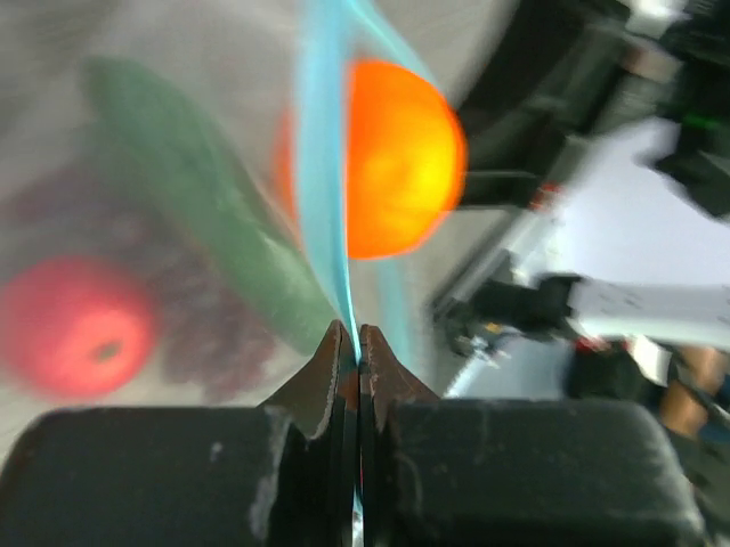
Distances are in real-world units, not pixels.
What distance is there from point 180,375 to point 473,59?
0.51 m

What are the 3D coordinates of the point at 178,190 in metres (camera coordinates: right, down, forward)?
(-0.132, -0.060, 0.313)

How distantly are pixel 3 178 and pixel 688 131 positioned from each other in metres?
0.38

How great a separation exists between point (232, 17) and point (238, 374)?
27.4 cm

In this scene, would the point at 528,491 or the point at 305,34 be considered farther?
the point at 305,34

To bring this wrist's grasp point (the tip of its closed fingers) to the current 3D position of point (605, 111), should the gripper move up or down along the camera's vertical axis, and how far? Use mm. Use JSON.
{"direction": "up", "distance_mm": 92}

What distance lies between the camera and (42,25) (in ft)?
0.81

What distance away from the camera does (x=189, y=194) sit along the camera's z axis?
1.046ft

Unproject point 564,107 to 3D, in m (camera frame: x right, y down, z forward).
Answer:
(0.088, -0.075, 0.198)

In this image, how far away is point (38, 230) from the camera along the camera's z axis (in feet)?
0.84

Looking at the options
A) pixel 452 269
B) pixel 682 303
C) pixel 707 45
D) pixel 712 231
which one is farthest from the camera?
pixel 712 231

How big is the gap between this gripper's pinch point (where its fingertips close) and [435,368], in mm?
457

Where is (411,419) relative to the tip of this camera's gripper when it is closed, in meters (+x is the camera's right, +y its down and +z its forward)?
(0.007, -0.006, -0.112)

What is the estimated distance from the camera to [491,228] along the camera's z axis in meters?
0.66

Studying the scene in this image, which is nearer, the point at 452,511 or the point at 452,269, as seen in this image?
the point at 452,511

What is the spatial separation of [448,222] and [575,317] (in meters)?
0.19

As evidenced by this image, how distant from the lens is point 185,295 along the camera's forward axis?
0.32m

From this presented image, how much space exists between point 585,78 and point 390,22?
12.59 inches

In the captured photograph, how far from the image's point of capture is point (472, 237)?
619mm

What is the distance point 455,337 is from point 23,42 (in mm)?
519

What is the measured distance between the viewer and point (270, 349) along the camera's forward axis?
38.6 cm

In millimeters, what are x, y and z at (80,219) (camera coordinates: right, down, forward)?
(-175, -35, 272)

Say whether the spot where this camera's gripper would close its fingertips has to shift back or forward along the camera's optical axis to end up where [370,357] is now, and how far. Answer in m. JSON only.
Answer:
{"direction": "back", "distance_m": 0.039}

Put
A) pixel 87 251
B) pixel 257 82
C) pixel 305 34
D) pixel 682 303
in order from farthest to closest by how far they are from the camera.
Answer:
pixel 682 303, pixel 305 34, pixel 257 82, pixel 87 251

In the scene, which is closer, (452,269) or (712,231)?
(452,269)

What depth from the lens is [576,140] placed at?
0.679ft

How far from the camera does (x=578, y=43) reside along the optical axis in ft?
0.59
